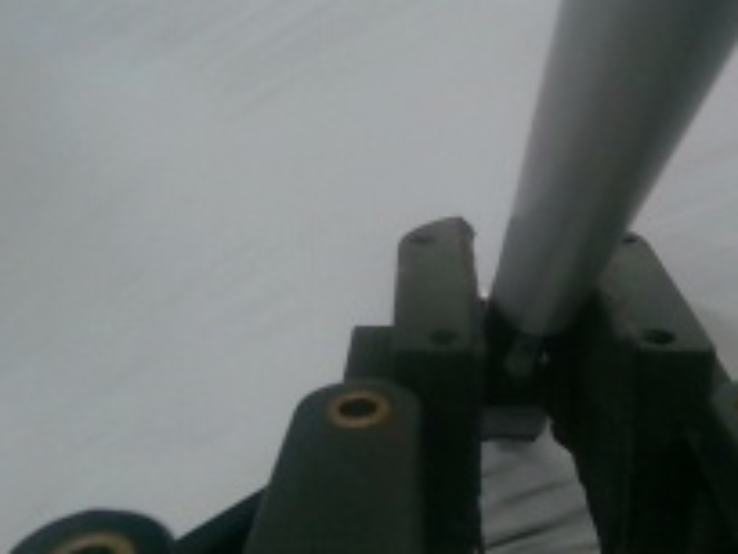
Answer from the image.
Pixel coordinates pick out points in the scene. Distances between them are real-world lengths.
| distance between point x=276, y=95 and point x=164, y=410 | 72 millimetres |
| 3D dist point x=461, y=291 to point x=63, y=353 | 133 millimetres |
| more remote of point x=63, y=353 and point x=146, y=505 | Point x=63, y=353 |
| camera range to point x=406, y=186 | 150 millimetres |
